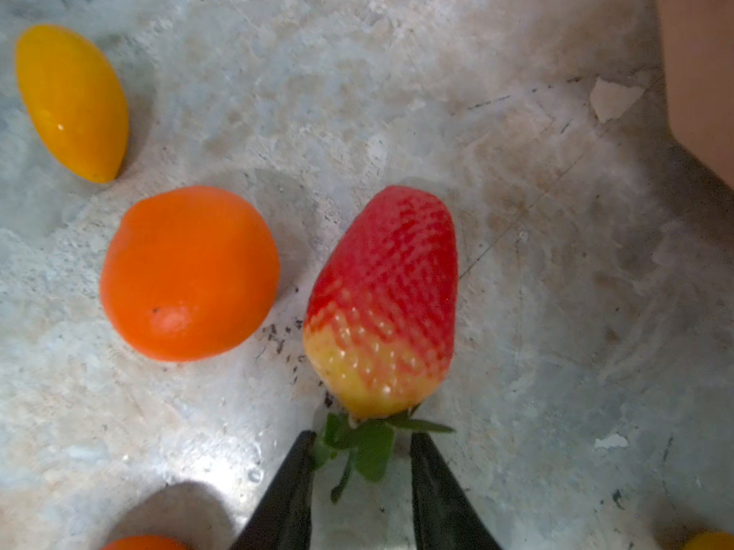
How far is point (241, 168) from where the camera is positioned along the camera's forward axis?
102 millimetres

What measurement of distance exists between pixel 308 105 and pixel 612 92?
4.37 inches

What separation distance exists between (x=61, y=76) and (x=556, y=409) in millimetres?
175

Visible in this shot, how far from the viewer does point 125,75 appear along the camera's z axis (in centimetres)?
10.0

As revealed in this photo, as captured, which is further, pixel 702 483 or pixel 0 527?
pixel 702 483

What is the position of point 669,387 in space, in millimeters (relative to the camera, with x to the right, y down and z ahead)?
(104, 36, 110)

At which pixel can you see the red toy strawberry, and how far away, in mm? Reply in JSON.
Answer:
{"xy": [384, 305], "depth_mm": 72}

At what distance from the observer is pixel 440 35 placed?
0.366ft

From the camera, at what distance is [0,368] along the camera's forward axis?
0.091 m

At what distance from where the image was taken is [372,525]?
0.322 ft

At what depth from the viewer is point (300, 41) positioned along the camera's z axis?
4.20 inches

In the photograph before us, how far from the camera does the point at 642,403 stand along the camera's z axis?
109 millimetres

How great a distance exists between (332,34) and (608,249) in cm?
12.0

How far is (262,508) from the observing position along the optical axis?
6.8cm

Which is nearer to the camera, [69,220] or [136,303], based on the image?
[136,303]

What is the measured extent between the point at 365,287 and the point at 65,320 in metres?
0.097

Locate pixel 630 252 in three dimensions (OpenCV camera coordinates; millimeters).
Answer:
(93, -7, 112)
